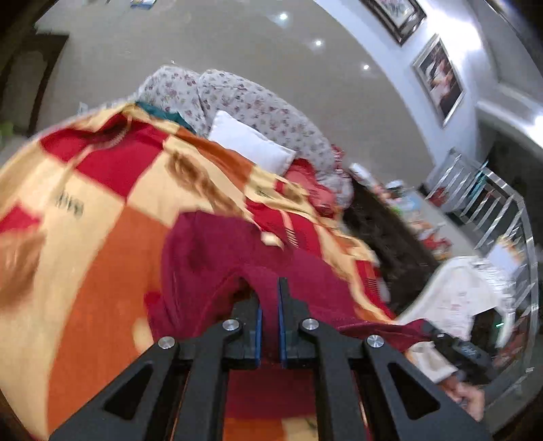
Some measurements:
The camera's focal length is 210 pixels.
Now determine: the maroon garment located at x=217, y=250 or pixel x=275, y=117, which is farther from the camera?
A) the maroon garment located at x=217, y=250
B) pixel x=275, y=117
B)
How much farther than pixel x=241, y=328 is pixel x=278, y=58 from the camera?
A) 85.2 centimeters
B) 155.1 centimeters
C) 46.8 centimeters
A)
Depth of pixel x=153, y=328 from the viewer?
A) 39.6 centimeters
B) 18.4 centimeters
B)
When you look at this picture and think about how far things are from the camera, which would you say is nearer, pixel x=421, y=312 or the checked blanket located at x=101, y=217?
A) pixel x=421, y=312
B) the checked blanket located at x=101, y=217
B)
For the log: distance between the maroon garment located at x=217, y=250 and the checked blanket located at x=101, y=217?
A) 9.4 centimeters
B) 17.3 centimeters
B)
